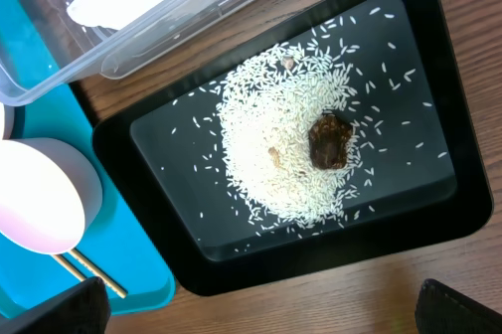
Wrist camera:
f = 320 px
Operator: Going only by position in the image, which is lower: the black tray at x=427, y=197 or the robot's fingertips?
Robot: the robot's fingertips
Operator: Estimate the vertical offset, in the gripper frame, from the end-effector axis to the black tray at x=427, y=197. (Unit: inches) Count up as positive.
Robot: -2.1
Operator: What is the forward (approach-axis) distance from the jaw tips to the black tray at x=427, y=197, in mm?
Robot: 165
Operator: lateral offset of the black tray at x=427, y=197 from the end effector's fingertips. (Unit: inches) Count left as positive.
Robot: -5.4
